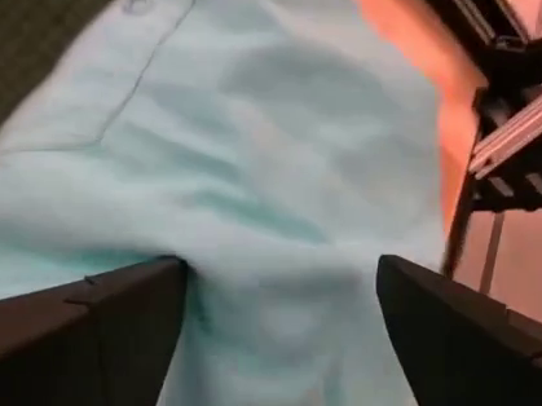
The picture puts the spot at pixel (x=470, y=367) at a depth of 2.8 inches.
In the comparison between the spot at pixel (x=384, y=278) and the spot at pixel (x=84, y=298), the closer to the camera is the spot at pixel (x=84, y=298).
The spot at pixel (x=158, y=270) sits 3.5 inches from the camera.
